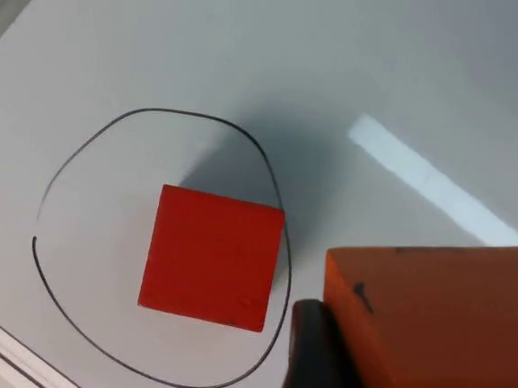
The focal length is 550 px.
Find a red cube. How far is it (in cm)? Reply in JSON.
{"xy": [212, 256], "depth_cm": 21.5}
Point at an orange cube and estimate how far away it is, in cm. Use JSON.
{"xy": [426, 317], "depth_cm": 9.3}
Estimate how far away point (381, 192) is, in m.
0.272
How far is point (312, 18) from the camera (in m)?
0.281
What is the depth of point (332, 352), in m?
0.090
